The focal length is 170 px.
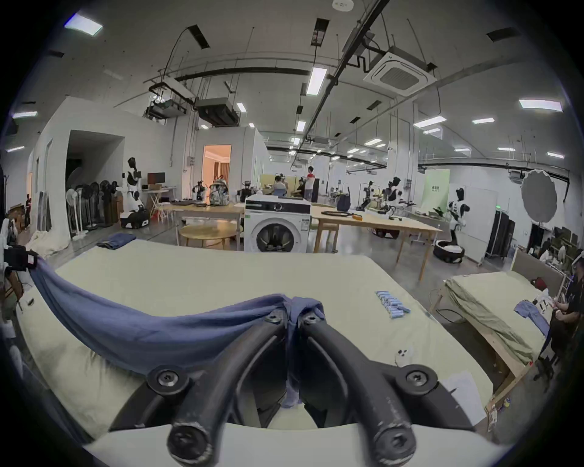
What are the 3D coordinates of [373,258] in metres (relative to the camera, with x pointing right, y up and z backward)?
(1.364, -0.418, -2.673)

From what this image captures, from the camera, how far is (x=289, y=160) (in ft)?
26.39

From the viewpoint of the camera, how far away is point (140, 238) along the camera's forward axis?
2.32 meters

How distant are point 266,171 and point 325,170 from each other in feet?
9.33

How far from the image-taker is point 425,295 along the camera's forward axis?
62.95 inches

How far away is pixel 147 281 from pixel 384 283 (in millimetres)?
1151

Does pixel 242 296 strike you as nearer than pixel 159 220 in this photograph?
Yes

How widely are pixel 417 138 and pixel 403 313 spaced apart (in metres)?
7.50

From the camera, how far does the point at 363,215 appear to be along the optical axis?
6.121 feet

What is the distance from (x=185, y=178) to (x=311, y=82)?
199.75 inches

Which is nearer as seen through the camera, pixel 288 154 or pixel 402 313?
pixel 402 313

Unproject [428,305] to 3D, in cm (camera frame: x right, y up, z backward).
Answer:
(151.8, -80.0, -142.6)

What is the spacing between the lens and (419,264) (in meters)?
2.47

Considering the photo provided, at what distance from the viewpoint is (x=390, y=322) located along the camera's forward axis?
526 mm

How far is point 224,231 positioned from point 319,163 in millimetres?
7203

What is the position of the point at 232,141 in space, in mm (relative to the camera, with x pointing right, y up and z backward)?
(-2161, 3365, -5544)

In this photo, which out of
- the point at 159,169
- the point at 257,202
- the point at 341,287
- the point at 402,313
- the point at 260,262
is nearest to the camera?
the point at 402,313

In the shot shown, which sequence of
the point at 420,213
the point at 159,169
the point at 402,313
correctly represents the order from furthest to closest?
the point at 159,169
the point at 420,213
the point at 402,313

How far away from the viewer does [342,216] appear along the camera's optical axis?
1681mm

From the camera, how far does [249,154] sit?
578.1cm

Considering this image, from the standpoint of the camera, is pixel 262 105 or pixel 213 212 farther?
pixel 262 105

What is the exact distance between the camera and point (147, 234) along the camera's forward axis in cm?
257.1

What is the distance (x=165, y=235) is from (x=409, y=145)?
8.05 metres
